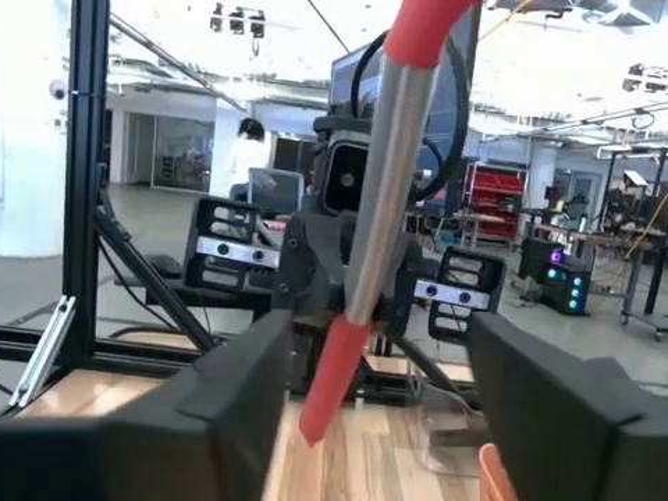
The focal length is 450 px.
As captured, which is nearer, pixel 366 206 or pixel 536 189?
pixel 366 206

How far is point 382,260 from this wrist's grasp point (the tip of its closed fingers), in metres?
0.050

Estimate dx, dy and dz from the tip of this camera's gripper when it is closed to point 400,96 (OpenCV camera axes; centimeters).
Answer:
(0.6, -6.0, 1.1)

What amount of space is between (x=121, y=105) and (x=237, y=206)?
214.23 inches

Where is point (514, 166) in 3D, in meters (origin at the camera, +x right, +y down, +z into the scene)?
(2.077, -0.968, 5.192)

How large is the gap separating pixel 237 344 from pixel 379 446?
536 mm

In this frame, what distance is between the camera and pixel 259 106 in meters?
5.046

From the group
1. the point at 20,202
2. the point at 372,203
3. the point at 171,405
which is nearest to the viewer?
the point at 171,405

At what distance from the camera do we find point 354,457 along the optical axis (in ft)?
1.756

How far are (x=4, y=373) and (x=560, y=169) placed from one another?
5517 mm

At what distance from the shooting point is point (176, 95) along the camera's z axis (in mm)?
4968

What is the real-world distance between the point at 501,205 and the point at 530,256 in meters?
0.682

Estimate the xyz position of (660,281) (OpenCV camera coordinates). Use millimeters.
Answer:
(3261, 314, 4460)

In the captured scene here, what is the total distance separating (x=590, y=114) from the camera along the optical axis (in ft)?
15.878

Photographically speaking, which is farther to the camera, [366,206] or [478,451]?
[478,451]

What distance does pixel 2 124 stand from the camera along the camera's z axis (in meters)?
3.630

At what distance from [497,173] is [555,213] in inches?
31.34

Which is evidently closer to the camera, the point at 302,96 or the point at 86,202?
the point at 86,202

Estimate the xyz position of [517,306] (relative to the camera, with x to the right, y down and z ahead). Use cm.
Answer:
(188.8, 58.2, 464.3)

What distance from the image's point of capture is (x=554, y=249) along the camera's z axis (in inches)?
193.44

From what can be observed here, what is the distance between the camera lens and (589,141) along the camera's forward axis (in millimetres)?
4980

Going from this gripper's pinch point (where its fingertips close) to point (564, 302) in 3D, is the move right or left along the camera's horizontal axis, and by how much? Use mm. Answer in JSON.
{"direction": "right", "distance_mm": 2380}

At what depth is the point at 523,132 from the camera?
494.7 centimetres

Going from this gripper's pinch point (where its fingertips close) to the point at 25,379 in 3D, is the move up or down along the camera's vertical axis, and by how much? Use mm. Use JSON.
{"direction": "down", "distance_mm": 142}

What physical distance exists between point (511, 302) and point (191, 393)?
16.637 ft

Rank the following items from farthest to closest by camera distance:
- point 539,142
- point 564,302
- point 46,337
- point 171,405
1. point 539,142
2. point 564,302
3. point 46,337
4. point 171,405

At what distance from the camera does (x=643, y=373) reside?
128.17 inches
